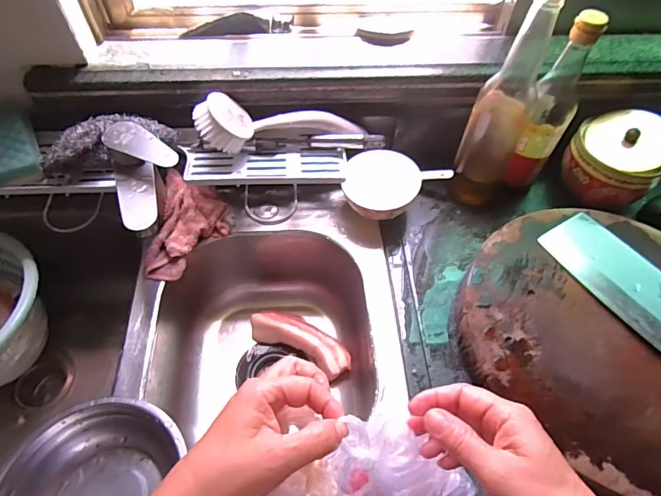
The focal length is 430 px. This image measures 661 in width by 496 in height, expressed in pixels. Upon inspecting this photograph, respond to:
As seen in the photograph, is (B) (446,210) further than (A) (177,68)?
Yes

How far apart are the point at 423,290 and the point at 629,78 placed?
1.334ft

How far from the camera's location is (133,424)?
1.451 ft

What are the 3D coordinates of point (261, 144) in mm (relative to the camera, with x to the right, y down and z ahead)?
(-93, -138, 575)

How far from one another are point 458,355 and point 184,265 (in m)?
0.363

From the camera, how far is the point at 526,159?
1.924 ft

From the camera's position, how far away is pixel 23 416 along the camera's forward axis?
24.81 inches

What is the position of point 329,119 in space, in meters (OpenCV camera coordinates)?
(-0.002, -0.171, 0.571)

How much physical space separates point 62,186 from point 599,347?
65.8 cm

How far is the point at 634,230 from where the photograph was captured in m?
0.562

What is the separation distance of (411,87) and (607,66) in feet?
0.846

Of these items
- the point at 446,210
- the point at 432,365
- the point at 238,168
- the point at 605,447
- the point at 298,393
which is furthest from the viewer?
the point at 446,210

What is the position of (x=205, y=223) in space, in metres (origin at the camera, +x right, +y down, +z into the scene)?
(-0.167, -0.033, 0.575)

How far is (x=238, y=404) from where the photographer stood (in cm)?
28.1

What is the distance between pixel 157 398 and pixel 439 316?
0.354m

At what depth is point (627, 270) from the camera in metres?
0.521

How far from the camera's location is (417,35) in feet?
1.971

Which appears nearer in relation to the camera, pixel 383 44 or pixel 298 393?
pixel 298 393

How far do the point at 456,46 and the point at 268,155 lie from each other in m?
0.295

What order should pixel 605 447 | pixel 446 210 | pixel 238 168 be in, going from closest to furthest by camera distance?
1. pixel 605 447
2. pixel 238 168
3. pixel 446 210

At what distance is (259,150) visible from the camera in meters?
0.575

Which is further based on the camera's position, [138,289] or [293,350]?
[293,350]

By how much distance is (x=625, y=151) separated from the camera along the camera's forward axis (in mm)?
579
